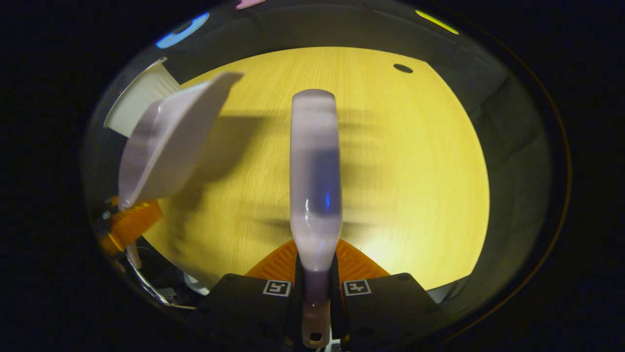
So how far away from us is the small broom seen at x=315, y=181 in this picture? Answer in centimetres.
10.1

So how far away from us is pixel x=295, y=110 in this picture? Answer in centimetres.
11.0

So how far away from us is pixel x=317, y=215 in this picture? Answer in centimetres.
9.7

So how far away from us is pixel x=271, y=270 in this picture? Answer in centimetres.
8.7

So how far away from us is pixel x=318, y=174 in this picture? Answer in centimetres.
10.1

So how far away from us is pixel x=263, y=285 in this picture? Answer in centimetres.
6.4

